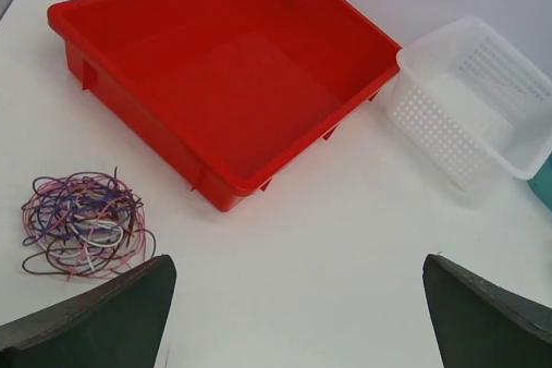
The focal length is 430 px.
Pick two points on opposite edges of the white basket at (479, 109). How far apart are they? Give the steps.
True size ≈ 26.6 cm
Opposite edges: (414, 44), (539, 167)
Size in pixels = sqrt((539 - 414)^2 + (167 - 44)^2) = 175 px
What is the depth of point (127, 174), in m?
0.479
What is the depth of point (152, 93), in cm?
54.4
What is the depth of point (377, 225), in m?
0.573
